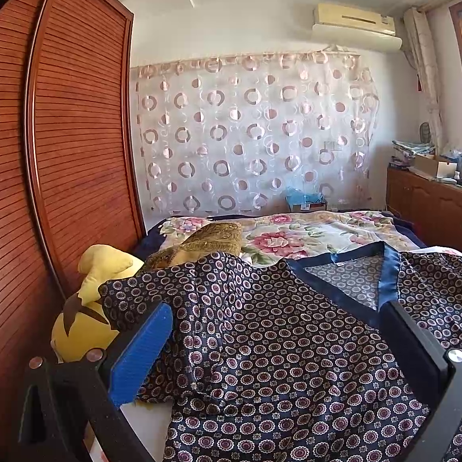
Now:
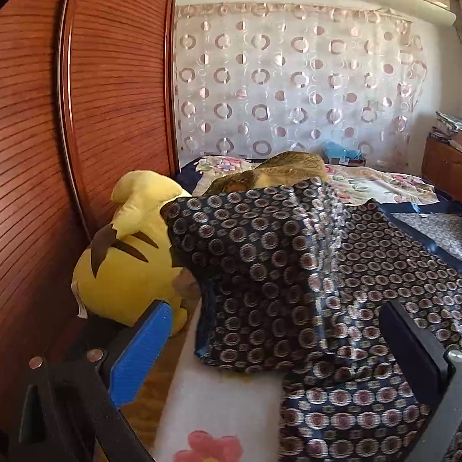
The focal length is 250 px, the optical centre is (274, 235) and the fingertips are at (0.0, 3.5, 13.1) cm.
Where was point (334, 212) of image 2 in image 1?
[237, 278]
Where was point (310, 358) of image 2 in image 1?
[184, 394]
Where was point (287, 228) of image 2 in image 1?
[175, 302]
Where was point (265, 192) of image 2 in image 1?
[171, 270]
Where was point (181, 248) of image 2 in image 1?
[110, 317]
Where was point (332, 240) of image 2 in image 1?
[226, 305]
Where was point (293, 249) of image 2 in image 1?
[177, 317]
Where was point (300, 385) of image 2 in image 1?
[180, 413]
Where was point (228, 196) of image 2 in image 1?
[143, 276]
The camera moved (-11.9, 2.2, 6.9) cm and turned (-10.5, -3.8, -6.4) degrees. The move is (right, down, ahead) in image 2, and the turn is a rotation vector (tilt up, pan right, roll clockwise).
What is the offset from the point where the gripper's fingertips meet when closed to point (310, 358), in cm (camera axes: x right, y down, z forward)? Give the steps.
Same point in image 1: (184, 394)
Lens distortion: too large to triangulate
Estimated depth ≈ 17.1 cm
Right of the camera ≈ 2.7 cm
Down from the camera ≈ 9.3 cm
Offset = (right, down, depth) − fingertips = (2.7, 9.3, 17.1) − (0.0, 3.5, 13.1) = (2.7, 5.8, 4.0) cm
Between the fingers? no
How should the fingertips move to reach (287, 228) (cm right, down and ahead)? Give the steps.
Same point in image 1: (175, 302)
Lens distortion: too large to triangulate
Estimated depth ≈ 22.6 cm
Right of the camera = (x − centre x) × depth / focal length = (287 − 274) × 22.6 / 250 = 1.2 cm
Down from the camera = (y − centre y) × depth / focal length = (228 − 235) × 22.6 / 250 = -0.6 cm
Offset = (right, down, depth) − fingertips = (1.2, -0.6, 22.6) − (0.0, 3.5, 13.1) = (1.2, -4.1, 9.5) cm
Between the fingers? no
